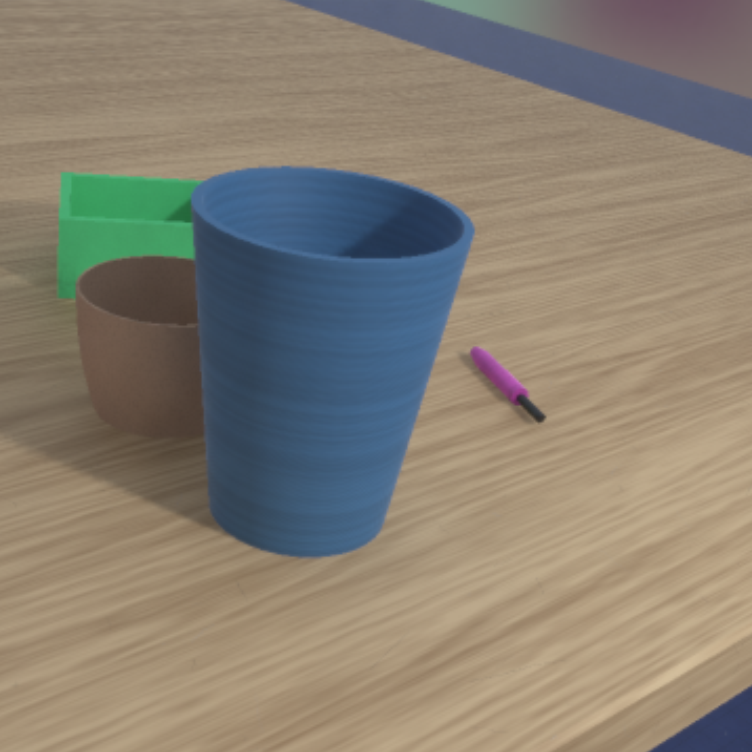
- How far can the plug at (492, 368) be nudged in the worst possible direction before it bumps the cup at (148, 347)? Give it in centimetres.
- Approx. 11 centimetres
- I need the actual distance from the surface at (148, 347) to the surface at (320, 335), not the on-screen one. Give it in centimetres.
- Approx. 9 centimetres
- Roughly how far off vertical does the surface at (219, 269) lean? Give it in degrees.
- Approx. 7°
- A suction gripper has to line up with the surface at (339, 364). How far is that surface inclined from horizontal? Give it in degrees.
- Approx. 83°
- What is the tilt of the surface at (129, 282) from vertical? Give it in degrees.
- Approx. 3°
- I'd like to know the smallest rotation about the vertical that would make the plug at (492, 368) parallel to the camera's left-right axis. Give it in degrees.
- Approx. 69°
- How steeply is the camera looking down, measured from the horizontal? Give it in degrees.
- Approx. 25°
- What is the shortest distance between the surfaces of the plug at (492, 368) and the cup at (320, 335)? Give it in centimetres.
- Approx. 9 centimetres
